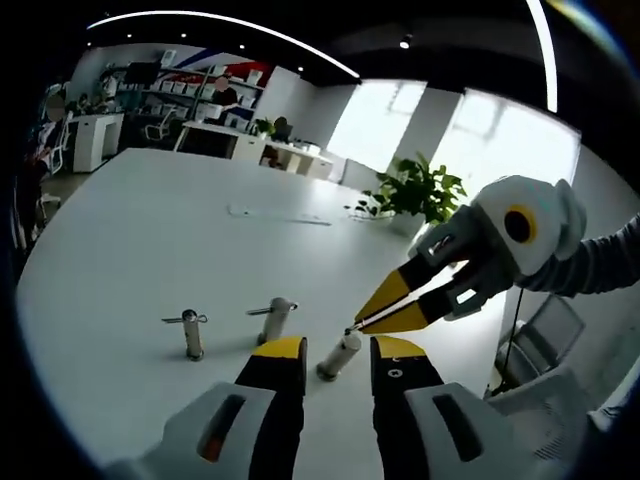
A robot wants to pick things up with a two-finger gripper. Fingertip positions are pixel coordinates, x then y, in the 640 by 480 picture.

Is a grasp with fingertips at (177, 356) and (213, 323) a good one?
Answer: Yes

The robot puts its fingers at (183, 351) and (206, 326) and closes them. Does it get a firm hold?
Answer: Yes

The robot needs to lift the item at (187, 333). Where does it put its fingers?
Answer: [[173, 336], [211, 335]]

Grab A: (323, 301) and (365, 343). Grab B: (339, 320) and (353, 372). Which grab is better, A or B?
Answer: B

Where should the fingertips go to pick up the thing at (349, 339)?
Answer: [[324, 338], [368, 350]]

